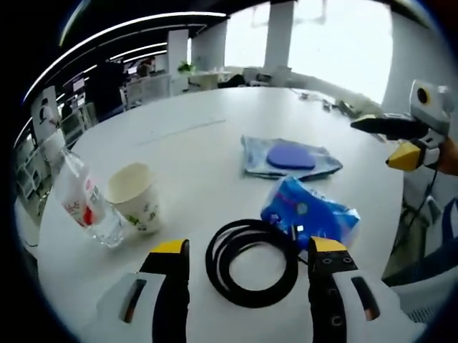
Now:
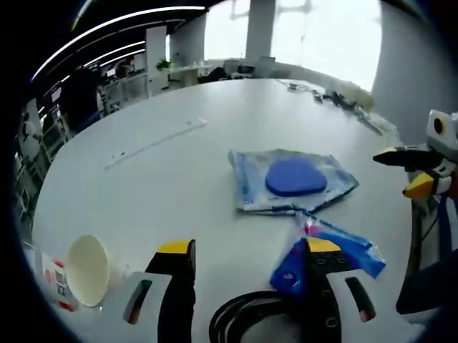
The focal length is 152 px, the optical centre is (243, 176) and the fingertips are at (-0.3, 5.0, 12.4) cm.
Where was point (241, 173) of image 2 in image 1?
[248, 149]
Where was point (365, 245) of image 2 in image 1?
[344, 210]
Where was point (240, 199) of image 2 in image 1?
[246, 165]
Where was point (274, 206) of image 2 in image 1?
[271, 172]
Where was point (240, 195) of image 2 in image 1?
[246, 163]
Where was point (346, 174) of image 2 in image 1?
[333, 160]
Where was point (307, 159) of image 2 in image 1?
[302, 147]
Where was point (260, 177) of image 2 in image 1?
[262, 154]
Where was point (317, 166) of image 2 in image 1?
[310, 153]
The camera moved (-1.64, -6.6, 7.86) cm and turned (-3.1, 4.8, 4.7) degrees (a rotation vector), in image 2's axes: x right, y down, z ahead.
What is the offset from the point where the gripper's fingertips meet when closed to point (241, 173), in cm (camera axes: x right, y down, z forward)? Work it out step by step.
In image 1: (248, 149)
Lens distortion: small
With the camera's turn undone = (248, 149) rotated by (3.1, -4.8, -4.7) degrees = (233, 141)
Parallax in y = 141 − 173 = -32 px
Pixels from centre = 141 − 176 = -35 px
Depth = (focal length × move down − pixels from centre × move ahead) ÷ parallax = (152 × (-6.6) − (-35) × 7.86) ÷ (-32) = (-1003.2 − (-275.1)) ÷ (-32) = -728.1 ÷ (-32) = 22.8 cm
Right of the camera = (x − centre x) × depth ÷ focal length = (241 − 243) × 22.8 ÷ 152 = -0.3 cm
Down from the camera = (y − centre y) × depth ÷ focal length = (173 − 176) × 22.8 ÷ 152 = -0.5 cm
From the fingertips = (right, down, depth) − fingertips = (-0.3, -0.5, 22.8) − (-0.3, 5.0, 12.4) = (0.0, -5.5, 10.4) cm
Between the fingers? no
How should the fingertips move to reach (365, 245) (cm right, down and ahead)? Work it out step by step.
In image 1: (344, 210)
Lens distortion: too large to triangulate
Estimated depth ≈ 14.8 cm
Right of the camera ≈ 17.5 cm
Down from the camera ≈ 9.9 cm
From the fingertips = (right, down, depth) − fingertips = (17.5, 9.9, 14.8) − (-0.3, 5.0, 12.4) = (17.8, 4.9, 2.4) cm
Between the fingers? no
